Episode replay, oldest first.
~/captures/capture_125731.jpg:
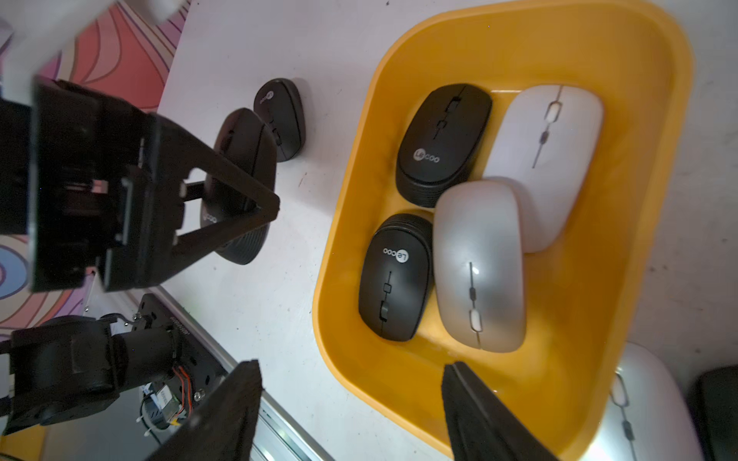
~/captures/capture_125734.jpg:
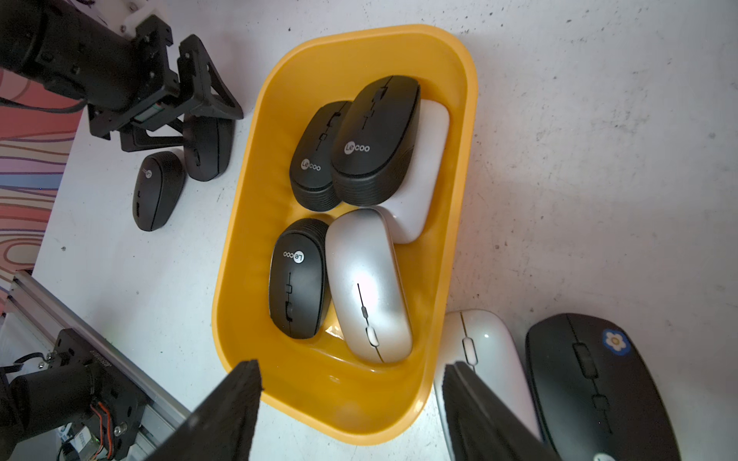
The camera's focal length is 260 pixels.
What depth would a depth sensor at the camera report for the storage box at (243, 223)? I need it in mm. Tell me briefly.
Estimated at 212 mm.
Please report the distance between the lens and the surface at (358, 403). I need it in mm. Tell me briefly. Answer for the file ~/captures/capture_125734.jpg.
176 mm from the camera.
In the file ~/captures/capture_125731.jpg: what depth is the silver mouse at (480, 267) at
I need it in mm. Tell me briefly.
About 172 mm.
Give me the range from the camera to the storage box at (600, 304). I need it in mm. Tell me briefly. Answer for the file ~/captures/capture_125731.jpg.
132 mm, roughly.
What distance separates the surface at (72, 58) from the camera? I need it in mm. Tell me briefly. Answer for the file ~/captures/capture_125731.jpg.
About 414 mm.
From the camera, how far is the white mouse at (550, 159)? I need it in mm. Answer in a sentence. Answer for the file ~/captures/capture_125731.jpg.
It's 172 mm away.
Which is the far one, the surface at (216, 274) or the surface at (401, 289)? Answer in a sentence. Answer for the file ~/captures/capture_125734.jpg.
The surface at (216, 274) sits farther back.
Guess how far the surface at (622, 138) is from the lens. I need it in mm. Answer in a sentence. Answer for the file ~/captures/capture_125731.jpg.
It's roughly 152 mm from the lens.
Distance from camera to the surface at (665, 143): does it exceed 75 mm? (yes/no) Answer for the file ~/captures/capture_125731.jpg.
Yes.
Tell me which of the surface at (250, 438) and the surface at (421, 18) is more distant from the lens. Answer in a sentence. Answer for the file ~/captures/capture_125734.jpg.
The farther one is the surface at (421, 18).
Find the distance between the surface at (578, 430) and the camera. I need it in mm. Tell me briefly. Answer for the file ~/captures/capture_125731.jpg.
121 mm.
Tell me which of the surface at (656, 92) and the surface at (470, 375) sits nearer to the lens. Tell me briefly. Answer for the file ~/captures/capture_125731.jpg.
Going with the surface at (470, 375).
